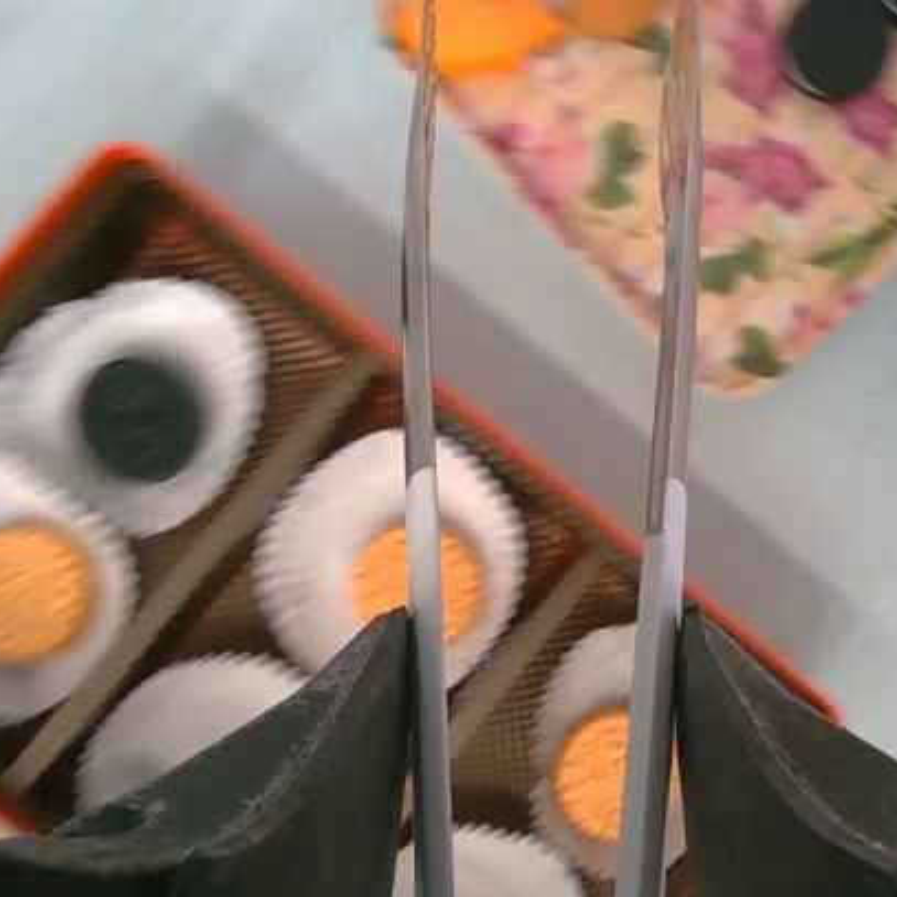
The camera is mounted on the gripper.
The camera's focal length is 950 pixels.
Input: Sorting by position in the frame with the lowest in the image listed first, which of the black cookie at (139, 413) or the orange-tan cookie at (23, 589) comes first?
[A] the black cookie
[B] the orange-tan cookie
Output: [B] the orange-tan cookie
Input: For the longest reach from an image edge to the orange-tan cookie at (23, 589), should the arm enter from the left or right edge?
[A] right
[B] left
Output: [A] right
